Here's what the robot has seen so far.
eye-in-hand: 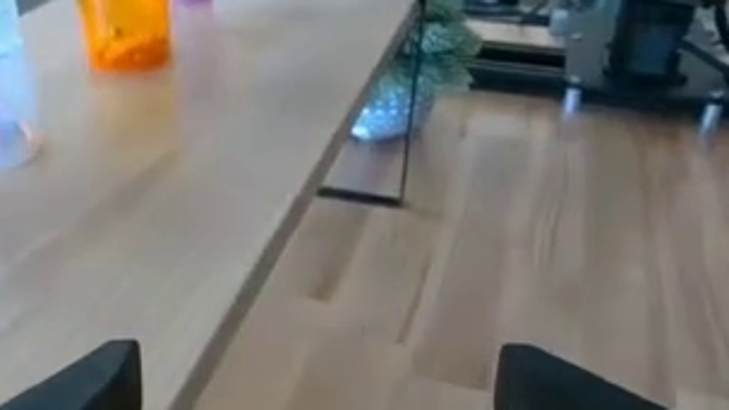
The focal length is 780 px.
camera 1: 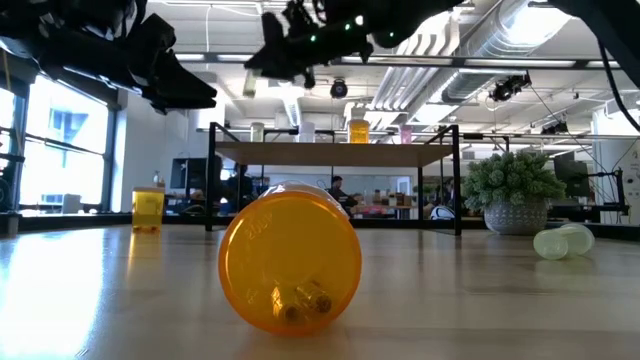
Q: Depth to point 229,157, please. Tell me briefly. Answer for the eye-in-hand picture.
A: The camera's distance to point 229,157 comes out to 27.9 cm.
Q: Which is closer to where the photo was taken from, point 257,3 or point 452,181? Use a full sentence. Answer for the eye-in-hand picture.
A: The nearer to the camera, of point 257,3 and point 452,181, is point 257,3.
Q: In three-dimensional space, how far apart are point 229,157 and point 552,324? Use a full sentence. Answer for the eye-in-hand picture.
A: A straight line from point 229,157 to point 552,324 would be 23.4 cm long.
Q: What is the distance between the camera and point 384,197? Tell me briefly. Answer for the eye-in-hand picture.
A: The z-distance from the camera to point 384,197 is 54.2 cm.
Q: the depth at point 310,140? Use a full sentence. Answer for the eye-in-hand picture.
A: The estimated depth of point 310,140 from the camera is 29.3 cm.
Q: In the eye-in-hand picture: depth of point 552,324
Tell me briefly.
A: From the lens, point 552,324 is about 43.8 cm away.
